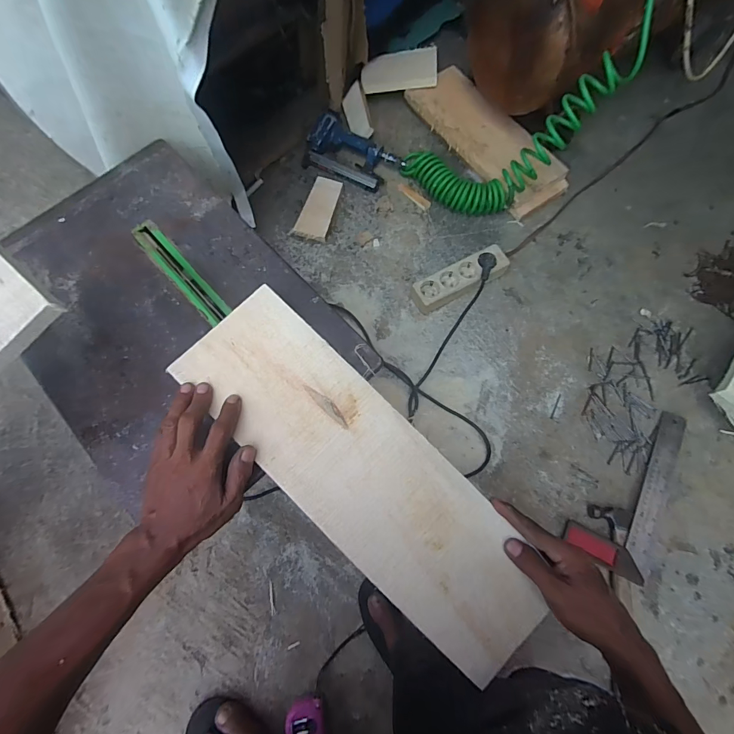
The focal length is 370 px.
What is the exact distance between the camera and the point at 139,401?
44.5 centimetres

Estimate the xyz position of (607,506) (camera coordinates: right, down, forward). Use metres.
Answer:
(0.398, 0.230, 0.611)

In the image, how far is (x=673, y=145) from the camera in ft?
2.759

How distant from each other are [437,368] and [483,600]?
1.285 ft

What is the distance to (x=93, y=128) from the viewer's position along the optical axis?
512mm

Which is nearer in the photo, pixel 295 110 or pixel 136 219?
pixel 136 219

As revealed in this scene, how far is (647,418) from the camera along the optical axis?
66.3cm

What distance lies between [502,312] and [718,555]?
523 millimetres

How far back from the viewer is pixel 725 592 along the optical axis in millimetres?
574

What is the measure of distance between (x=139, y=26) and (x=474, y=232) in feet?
2.054

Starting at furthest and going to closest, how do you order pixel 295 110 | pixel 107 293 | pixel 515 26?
1. pixel 295 110
2. pixel 515 26
3. pixel 107 293

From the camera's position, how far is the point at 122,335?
47.1 cm

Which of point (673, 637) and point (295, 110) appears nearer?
point (673, 637)

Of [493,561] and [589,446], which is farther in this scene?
[589,446]

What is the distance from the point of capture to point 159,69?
502 millimetres

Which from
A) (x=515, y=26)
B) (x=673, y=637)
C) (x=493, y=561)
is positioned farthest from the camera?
(x=515, y=26)

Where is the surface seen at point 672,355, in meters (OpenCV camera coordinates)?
(0.578, -0.021, 0.699)

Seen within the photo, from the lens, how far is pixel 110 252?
50.2 centimetres

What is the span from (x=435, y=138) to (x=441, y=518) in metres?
0.829

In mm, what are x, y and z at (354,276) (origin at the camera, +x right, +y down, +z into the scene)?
(-27, -187, 764)

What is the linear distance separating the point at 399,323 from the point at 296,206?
1.177 ft

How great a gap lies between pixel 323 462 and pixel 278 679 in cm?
39.5

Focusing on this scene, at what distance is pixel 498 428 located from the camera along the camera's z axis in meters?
0.662
